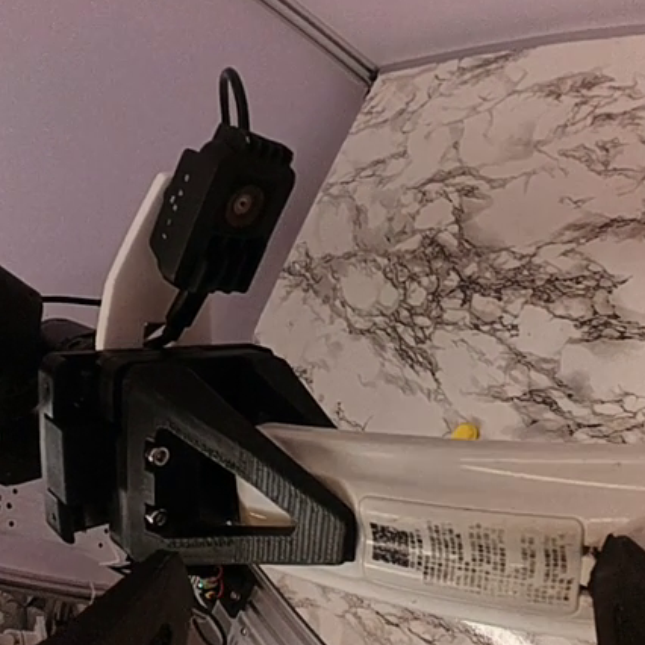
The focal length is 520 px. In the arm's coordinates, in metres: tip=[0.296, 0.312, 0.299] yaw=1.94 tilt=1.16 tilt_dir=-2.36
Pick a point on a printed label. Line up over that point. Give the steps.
Printed label: at (486, 557)
Going straight down, the gripper lands at: (466, 576)
Offset right in the picture ~ 0.006 m
Offset up in the picture ~ 0.004 m
Picture right, in the arm's axes = (cos(yaw), sin(yaw)) = (cos(1.94), sin(1.94)) = (-0.361, 0.933)
Picture up, in the arm's axes = (-sin(yaw), cos(yaw)) = (-0.933, -0.361)
Move = offset right * picture right + offset up * picture up = 0.006 * (-0.361, 0.933) + 0.004 * (-0.933, -0.361) = (-0.006, 0.004) m
New position = tip + move = (0.296, 0.312) + (-0.006, 0.004) = (0.290, 0.316) m
Distance to move = sqrt((-0.006)**2 + 0.004**2) = 0.007 m
Lined up before moving (within 0.02 m)? 0.007 < 0.02, so yes
